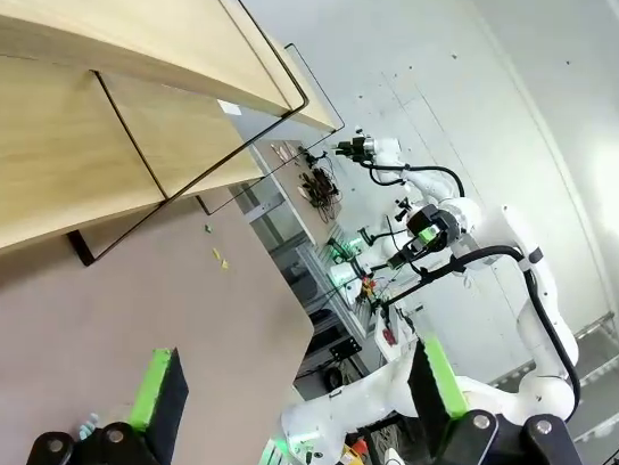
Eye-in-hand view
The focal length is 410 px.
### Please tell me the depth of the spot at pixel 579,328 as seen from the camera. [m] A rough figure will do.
3.6 m

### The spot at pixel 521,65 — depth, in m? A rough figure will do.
2.9 m

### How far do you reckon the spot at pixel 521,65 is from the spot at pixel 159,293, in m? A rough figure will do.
3.4 m

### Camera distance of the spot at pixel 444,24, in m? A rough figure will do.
3.2 m

